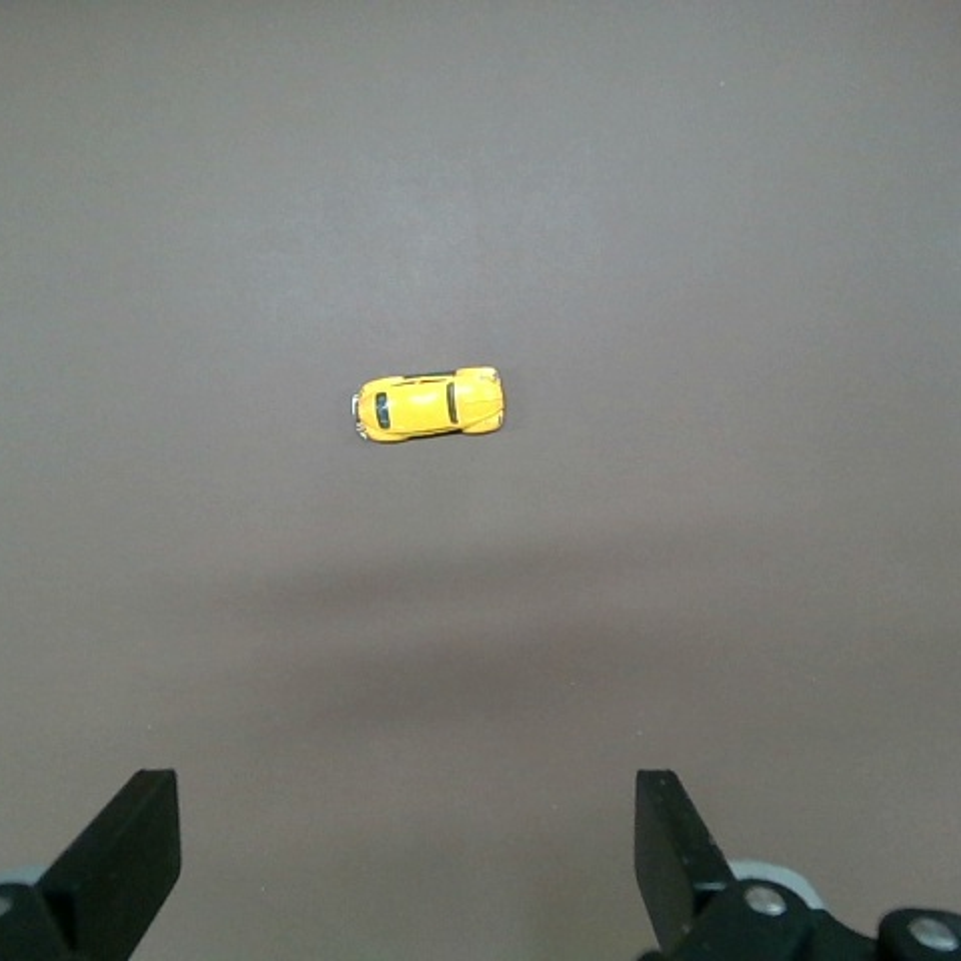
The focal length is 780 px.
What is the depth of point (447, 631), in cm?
60.7
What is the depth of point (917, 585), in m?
0.606
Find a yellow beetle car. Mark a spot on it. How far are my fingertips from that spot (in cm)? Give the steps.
Where the fingertips would meet: at (410, 782), depth: about 16.4 cm
Yellow beetle car: at (445, 401), depth: about 55.5 cm
Ahead = object depth - fingertip depth = 55.5 - 16.4 = 39.1 cm
Right of the fingertips: about 0.1 cm
Down from the fingertips: about -12.5 cm
Distance = sqrt(ahead^2 + right^2 + down^2) = sqrt(39.1^2 + 0.1^2 + (-12.5)^2) = 41.0 cm
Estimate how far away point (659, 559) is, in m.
0.601
